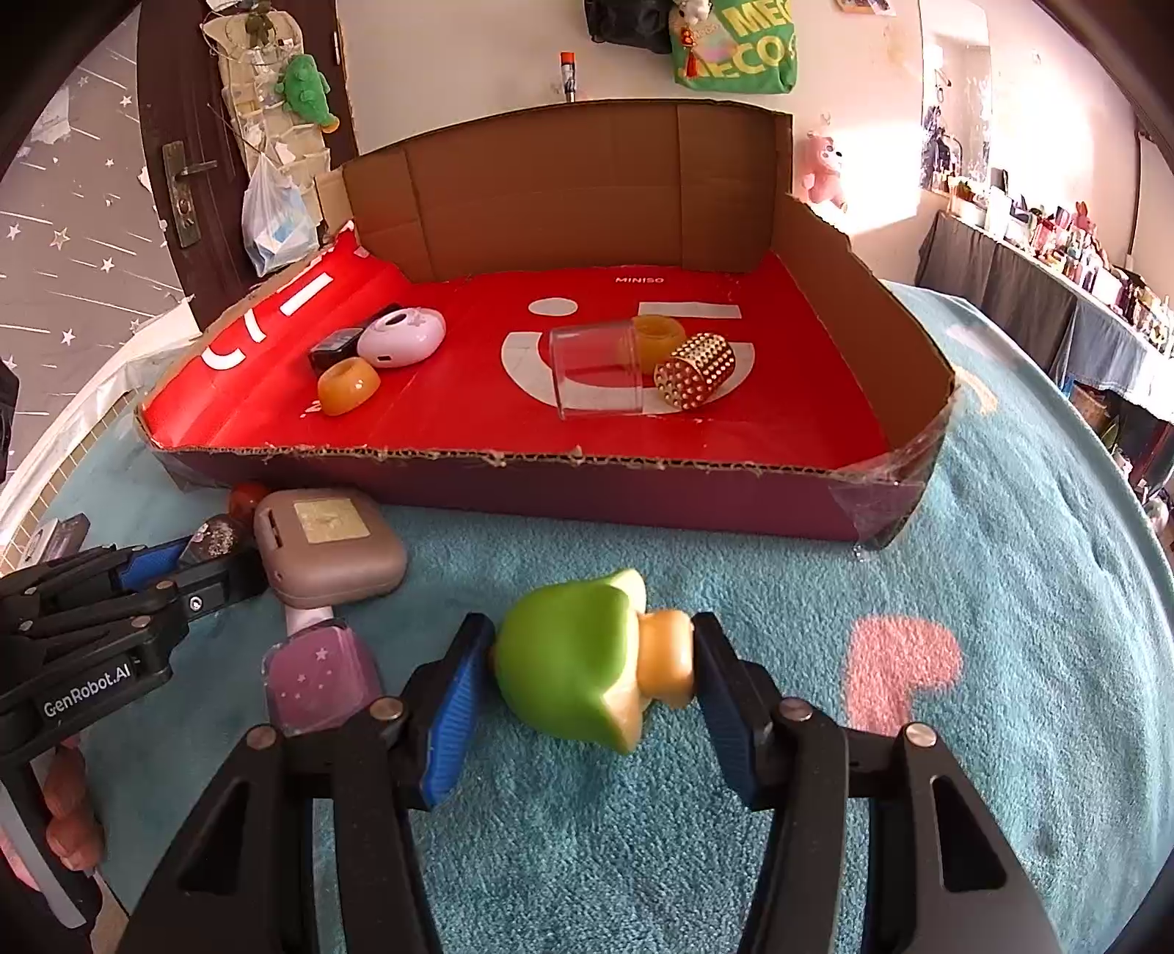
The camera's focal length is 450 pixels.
width of the gold studded cylinder in scene = 0.9 inches
distance the carton at (609, 210) to the gold studded cylinder at (687, 379) = 7.9 inches
the gold studded cylinder range from camera = 6.9 inches
the green toy at (580, 657)/the carton closer to camera = the green toy
